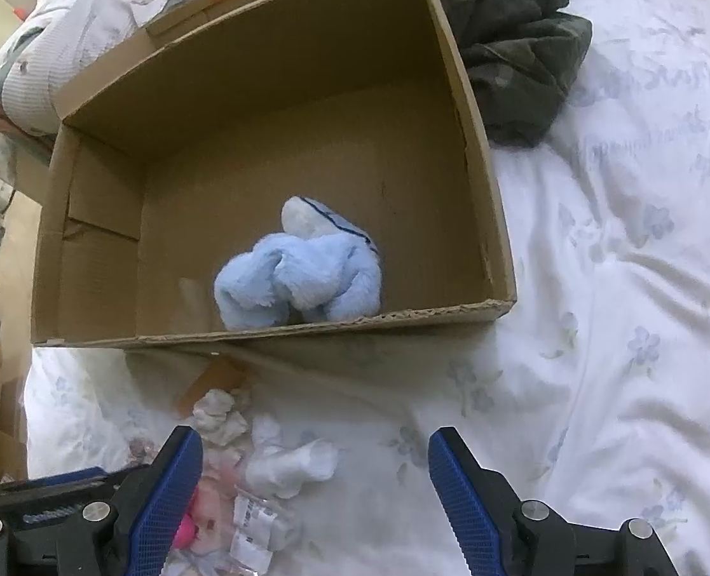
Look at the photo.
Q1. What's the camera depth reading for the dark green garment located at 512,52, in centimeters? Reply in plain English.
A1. In this image, the depth of the dark green garment located at 512,52 is roughly 21.0 centimeters.

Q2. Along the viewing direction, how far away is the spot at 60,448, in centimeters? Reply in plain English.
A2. The spot at 60,448 lies at roughly 26.2 centimeters from the camera.

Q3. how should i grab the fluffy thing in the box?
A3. pinch it gently from above

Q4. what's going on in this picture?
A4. a gripper is reaching over a bed with a floral sheet, where an open cardboard box holds a fluffy light blue item and some crumpled bits lie nearby.

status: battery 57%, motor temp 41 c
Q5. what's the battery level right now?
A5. the battery is at 57%.

